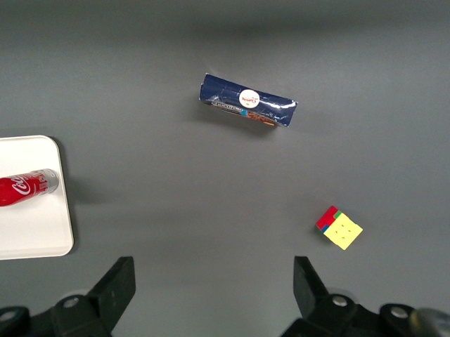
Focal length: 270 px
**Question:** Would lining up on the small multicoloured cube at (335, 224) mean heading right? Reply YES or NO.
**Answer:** YES

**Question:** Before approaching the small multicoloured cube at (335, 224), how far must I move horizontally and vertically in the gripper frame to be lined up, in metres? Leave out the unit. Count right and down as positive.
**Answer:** 0.217, 0.103

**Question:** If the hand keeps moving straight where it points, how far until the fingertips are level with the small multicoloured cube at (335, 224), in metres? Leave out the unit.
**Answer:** 0.365

